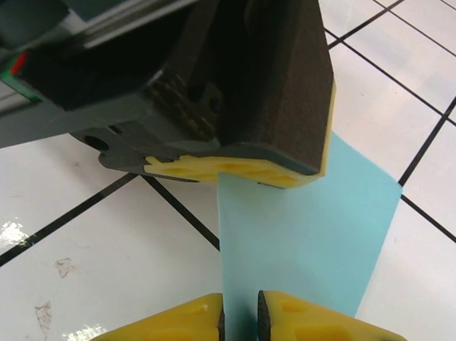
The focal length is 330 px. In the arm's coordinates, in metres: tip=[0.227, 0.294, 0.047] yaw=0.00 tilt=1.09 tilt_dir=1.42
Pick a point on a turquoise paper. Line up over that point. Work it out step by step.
Turquoise paper: at (308, 242)
Going straight down, the gripper lands at: (239, 316)
Offset right in the image ~ 0.037 m
Offset up in the image ~ 0.039 m
Image right, in the arm's axes = (cos(yaw), sin(yaw)) = (cos(0.00), sin(0.00)) = (1.000, 0.000)
Image up, in the arm's axes = (-sin(yaw), cos(yaw)) = (0.000, 1.000)
Move = offset right * image right + offset up * image up = 0.037 * (1.000, 0.000) + 0.039 * (0.000, 1.000) = (0.037, 0.039) m
Goal = tip + move = (0.227, 0.294) + (0.037, 0.039) = (0.264, 0.333) m
Length of the move = sqrt(0.037**2 + 0.039**2) = 0.054 m
Already lined up (within 0.02 m)? 0.054 >= 0.02, so no
